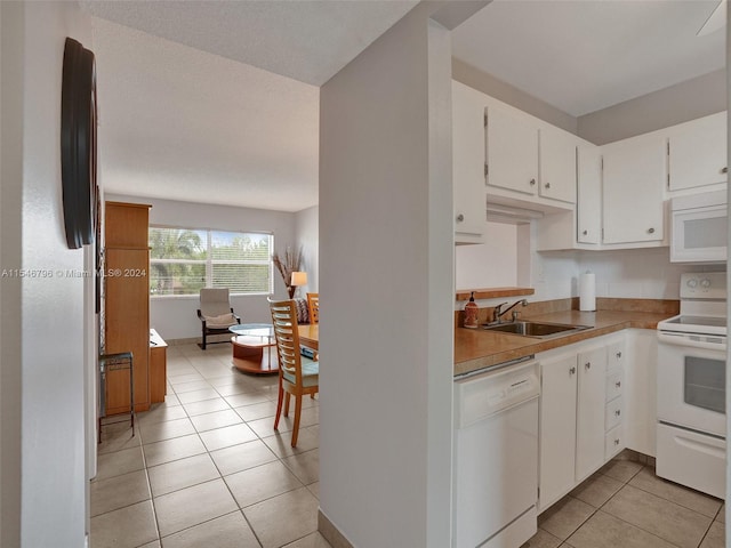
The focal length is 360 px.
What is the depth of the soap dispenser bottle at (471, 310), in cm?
216.6
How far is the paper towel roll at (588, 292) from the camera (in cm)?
290.2
